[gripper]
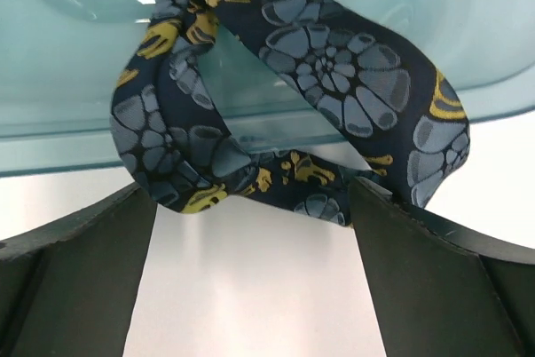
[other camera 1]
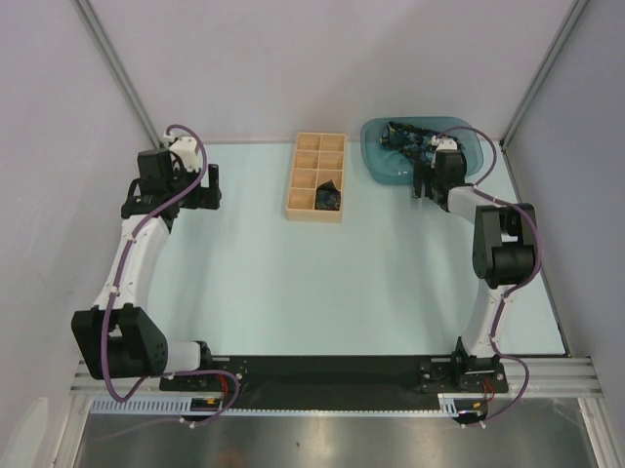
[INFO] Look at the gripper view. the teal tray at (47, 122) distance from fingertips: 5 inches
